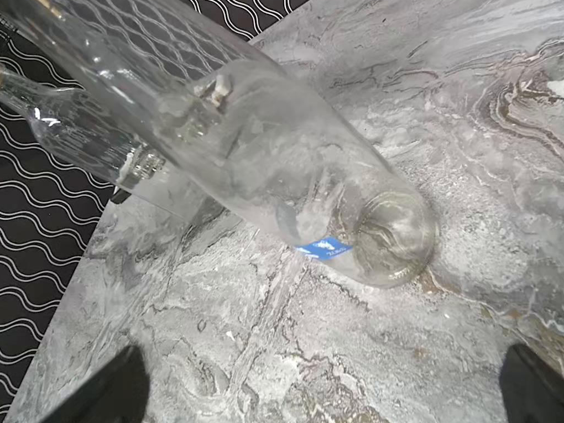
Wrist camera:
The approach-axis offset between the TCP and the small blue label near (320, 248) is 9.7 centimeters.
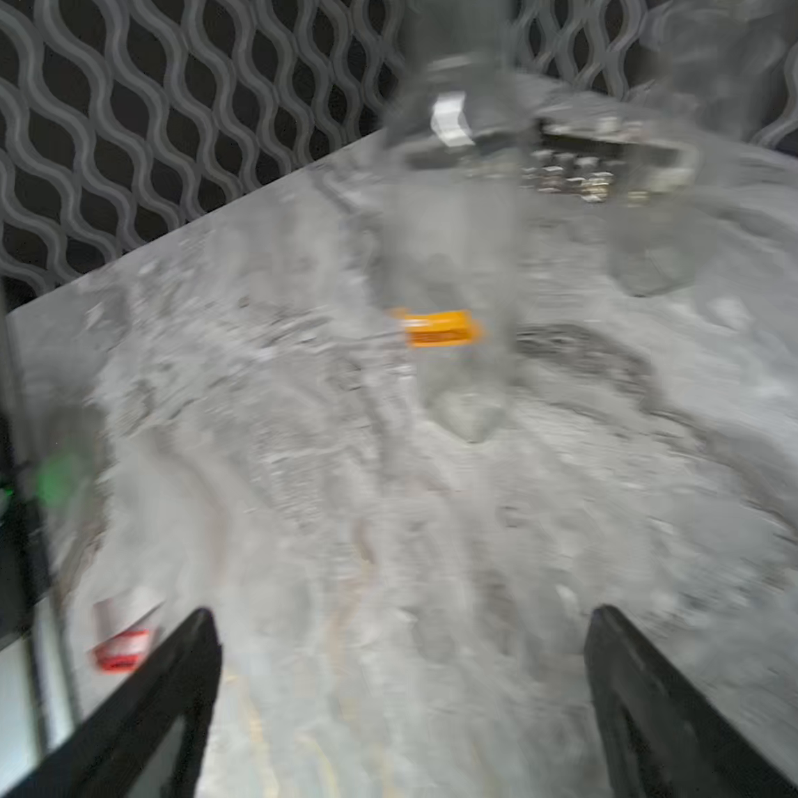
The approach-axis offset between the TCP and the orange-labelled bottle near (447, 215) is 14.2 centimeters.
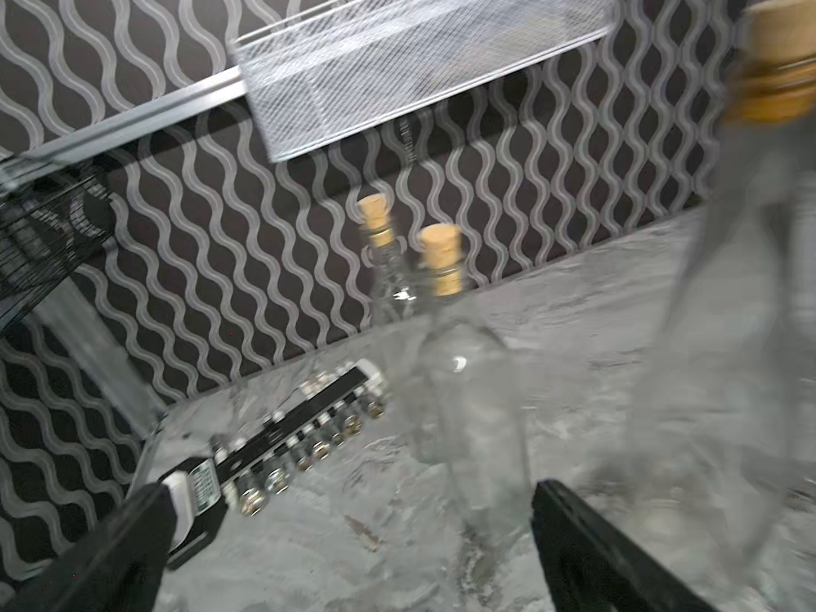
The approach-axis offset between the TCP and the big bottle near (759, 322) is 8.4 centimeters.
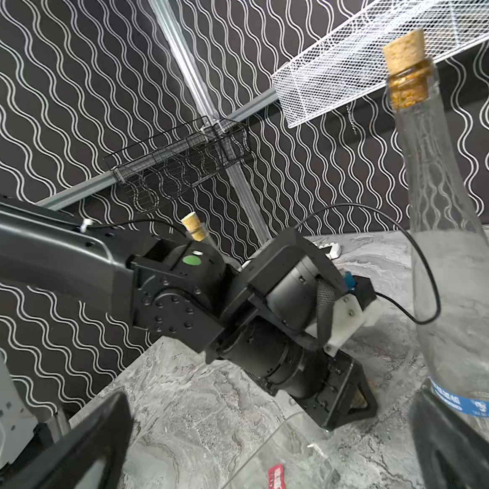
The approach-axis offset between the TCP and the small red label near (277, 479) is 11.9 centimeters.
